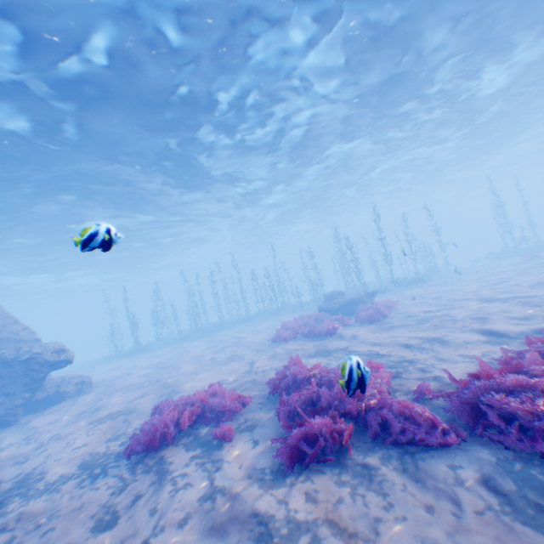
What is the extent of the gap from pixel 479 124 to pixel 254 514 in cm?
3335

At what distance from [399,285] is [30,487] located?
25.8 metres

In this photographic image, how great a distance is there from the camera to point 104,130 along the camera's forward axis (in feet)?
45.4

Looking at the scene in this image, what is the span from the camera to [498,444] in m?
3.51

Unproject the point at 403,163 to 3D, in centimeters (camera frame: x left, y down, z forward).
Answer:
(-1451, -1198, 3006)

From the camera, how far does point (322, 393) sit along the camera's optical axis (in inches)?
196

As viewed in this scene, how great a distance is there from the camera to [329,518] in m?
3.06

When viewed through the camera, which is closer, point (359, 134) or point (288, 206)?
point (359, 134)

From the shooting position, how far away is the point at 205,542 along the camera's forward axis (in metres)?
3.17

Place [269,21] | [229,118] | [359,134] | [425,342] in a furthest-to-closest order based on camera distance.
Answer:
[359,134], [229,118], [269,21], [425,342]

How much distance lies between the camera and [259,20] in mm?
10352

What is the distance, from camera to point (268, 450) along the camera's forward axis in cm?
471

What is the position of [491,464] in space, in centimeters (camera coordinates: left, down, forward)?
(-260, 228, 322)

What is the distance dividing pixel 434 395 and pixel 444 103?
23.0 meters

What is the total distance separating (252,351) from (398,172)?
2977 centimetres

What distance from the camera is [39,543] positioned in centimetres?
389

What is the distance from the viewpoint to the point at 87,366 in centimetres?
2783

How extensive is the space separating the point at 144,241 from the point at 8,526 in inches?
1288

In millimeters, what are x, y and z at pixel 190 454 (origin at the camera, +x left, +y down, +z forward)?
(1563, 3511, 5238)

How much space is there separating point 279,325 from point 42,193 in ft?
60.6

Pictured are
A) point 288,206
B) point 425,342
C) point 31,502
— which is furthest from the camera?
point 288,206

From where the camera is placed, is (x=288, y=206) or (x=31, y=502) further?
(x=288, y=206)

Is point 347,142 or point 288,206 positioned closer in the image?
point 347,142
